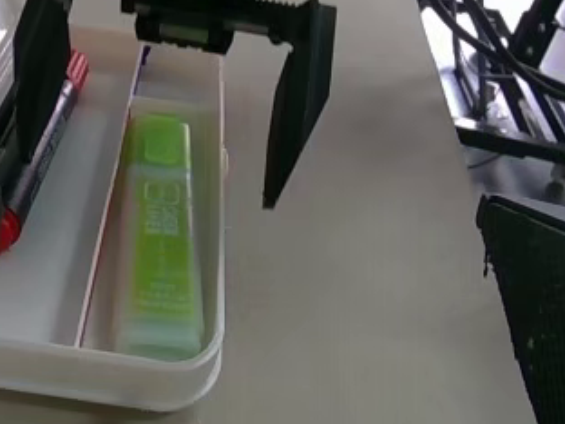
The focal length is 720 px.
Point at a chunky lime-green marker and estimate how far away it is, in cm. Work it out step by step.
Pixel: (160, 276)
Endpoints: (120, 235), (194, 238)
Apparent span = √((194 − 120)² + (238 − 235)²) = 74 px
True span ≈ 2.3 cm
Distance from the camera = focal length × true span / apparent span = 720 × 2.3 / 74 = 22.4 cm
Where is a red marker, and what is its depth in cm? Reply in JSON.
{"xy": [19, 194], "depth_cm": 23.4}
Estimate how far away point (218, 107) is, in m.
0.296
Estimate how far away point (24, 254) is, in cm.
22.2
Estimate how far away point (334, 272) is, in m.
0.231
